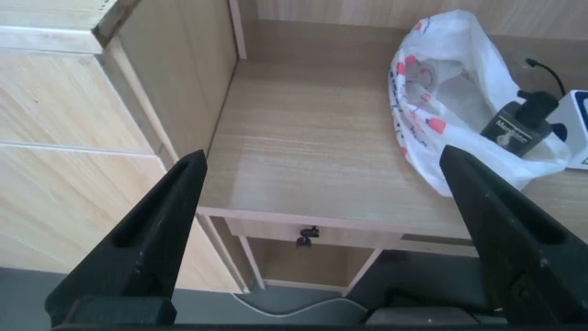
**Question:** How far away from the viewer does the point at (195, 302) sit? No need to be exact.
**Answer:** Approx. 1021 mm

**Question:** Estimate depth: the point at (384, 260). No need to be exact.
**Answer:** Approx. 1107 mm

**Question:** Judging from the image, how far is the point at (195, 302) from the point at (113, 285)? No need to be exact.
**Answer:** Approx. 1080 mm

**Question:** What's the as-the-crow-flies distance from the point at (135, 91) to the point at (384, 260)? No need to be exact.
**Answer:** Approx. 1037 mm

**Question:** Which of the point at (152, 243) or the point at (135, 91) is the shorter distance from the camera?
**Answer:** The point at (152, 243)

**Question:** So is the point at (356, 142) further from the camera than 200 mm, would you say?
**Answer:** Yes

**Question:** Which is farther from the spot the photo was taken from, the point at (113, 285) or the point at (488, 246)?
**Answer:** The point at (488, 246)

